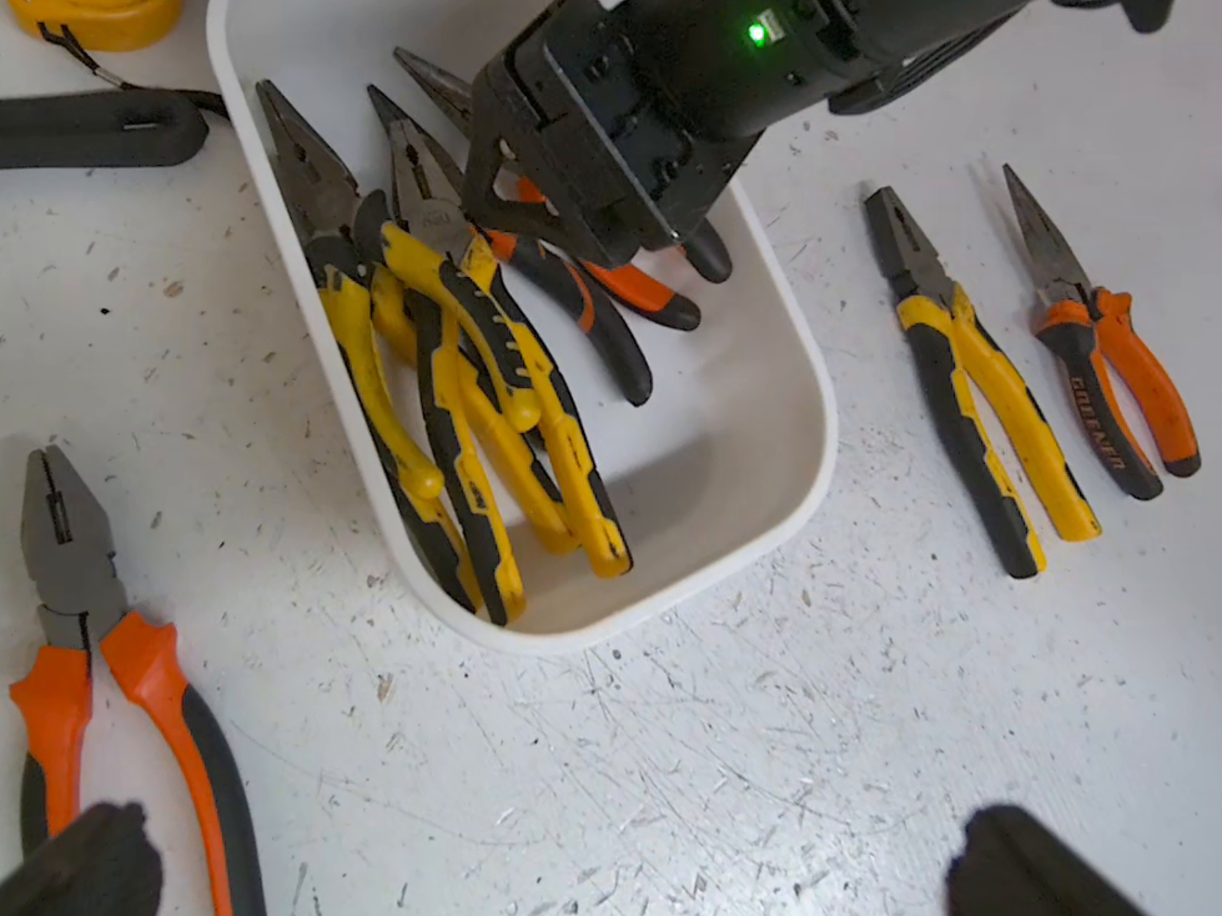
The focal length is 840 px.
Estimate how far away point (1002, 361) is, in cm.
38.8
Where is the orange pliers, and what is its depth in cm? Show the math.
Location: (1081, 327)
Edges: (1048, 347), (1131, 305)
Apparent size = sqrt((1131 - 1048)^2 + (347 - 305)^2) = 93 px
Real size: about 4.8 cm
Depth = focal length * real size / apparent size = 840 * 4.8 / 93 = 43.4 cm
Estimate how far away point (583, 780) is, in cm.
29.0
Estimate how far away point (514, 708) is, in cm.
29.1
